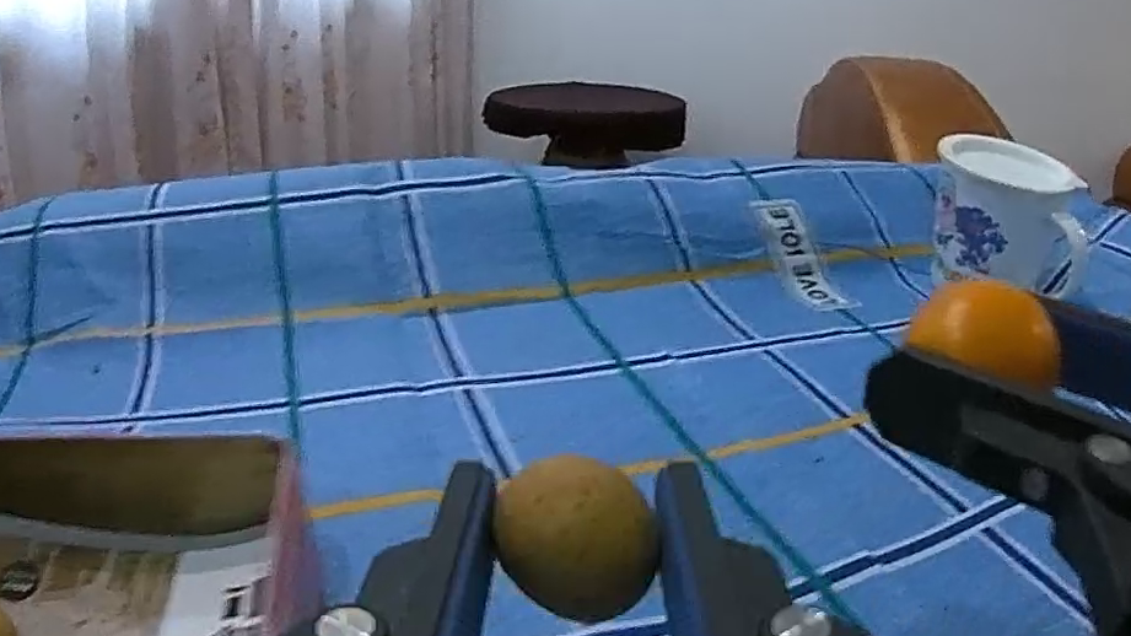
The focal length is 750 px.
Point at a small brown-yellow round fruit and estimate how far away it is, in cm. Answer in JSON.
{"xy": [571, 522], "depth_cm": 10.5}
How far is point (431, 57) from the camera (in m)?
2.236
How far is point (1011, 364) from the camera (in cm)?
12.4
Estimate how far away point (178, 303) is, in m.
0.373
